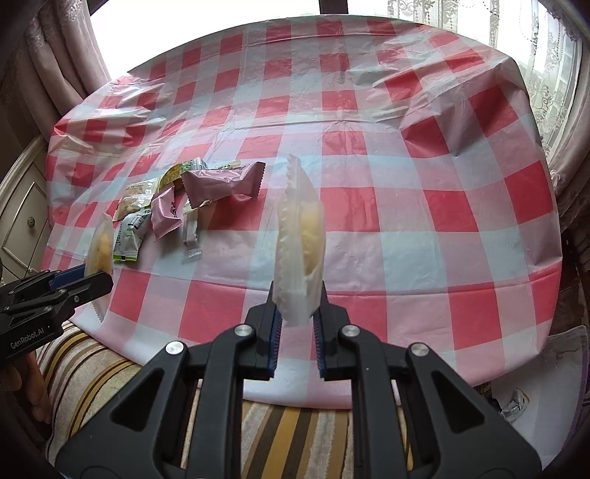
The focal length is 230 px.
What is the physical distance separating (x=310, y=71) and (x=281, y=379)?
460 millimetres

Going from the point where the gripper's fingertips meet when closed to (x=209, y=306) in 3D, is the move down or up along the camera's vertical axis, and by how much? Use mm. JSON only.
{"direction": "down", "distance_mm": 29}

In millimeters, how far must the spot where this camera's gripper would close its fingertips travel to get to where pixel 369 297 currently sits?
67

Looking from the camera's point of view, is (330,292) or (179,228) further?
(179,228)

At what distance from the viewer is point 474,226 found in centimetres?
18.4

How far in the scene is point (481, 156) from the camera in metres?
0.196

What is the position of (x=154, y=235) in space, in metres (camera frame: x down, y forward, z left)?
(0.008, 0.228, 0.169)

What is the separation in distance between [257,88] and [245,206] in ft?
0.924

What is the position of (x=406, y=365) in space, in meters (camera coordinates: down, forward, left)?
(0.047, 0.062, -0.037)

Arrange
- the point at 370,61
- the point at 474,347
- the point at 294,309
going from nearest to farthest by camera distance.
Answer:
the point at 294,309
the point at 474,347
the point at 370,61

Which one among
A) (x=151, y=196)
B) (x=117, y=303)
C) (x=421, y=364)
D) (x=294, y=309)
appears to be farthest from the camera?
(x=151, y=196)

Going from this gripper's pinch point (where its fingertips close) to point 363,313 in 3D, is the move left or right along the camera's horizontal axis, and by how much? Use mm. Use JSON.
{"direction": "right", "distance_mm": 47}

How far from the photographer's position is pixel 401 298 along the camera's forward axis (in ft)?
0.524

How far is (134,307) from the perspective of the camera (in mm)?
178

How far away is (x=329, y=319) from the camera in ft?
0.282

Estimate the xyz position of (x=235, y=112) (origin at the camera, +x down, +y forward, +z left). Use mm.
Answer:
(-211, 360, 113)

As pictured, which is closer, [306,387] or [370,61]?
[306,387]

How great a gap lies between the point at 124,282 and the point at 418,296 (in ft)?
0.970

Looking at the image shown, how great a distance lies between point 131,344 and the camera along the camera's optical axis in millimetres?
150

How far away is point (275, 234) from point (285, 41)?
1.426 ft

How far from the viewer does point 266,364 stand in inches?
2.64

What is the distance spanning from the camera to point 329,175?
245mm

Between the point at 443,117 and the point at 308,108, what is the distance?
20.8 cm

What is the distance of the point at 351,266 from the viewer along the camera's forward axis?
0.182m

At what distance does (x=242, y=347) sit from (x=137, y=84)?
69.1 cm

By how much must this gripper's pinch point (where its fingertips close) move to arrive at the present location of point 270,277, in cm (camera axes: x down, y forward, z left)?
(0.3, 5.6, 2.5)
